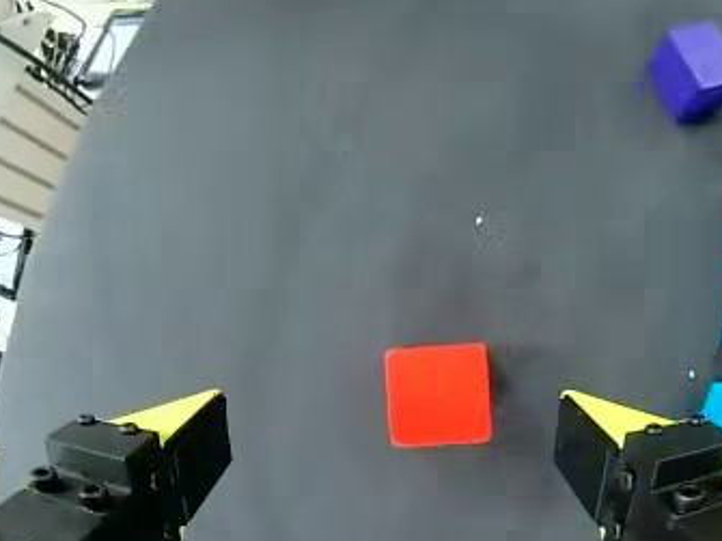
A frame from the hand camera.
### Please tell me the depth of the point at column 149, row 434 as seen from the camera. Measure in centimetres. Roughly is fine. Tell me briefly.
The point at column 149, row 434 is at a depth of 8 cm.

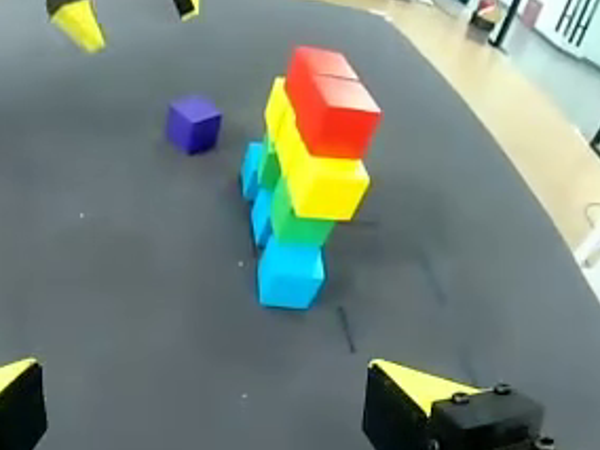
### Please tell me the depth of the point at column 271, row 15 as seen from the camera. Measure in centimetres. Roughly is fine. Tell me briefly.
The point at column 271, row 15 is at a depth of 59 cm.

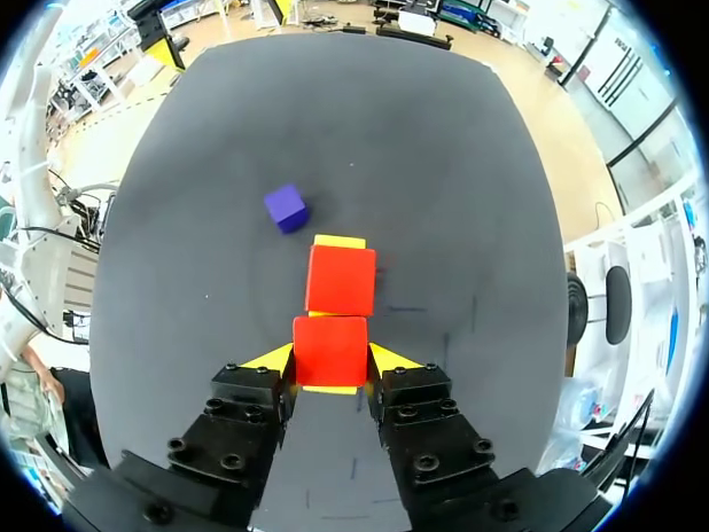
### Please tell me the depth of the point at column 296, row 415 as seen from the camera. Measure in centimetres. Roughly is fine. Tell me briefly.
The point at column 296, row 415 is at a depth of 19 cm.

